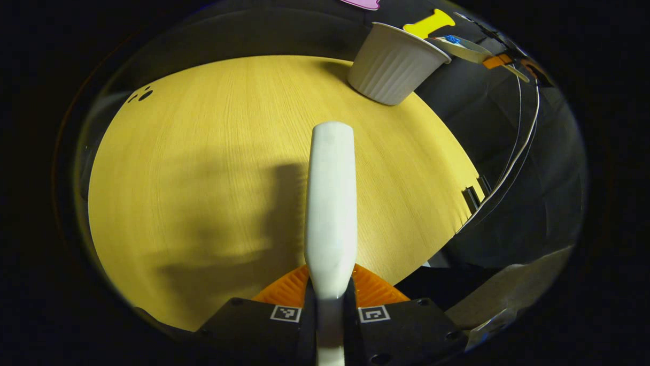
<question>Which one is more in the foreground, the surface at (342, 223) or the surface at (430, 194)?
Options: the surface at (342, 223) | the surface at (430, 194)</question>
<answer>the surface at (342, 223)</answer>
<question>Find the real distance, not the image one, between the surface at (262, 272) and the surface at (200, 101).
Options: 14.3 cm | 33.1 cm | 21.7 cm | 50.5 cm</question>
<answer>33.1 cm</answer>
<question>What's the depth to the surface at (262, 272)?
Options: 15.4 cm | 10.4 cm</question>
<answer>15.4 cm</answer>
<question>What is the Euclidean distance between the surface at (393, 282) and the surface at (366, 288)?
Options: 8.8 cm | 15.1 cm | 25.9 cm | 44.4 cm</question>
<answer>15.1 cm</answer>
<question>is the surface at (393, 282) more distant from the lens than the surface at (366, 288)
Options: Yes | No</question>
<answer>Yes</answer>
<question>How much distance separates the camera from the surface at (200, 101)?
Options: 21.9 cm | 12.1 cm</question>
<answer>21.9 cm</answer>
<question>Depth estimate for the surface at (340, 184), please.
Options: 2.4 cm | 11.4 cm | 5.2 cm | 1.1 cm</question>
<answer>11.4 cm</answer>
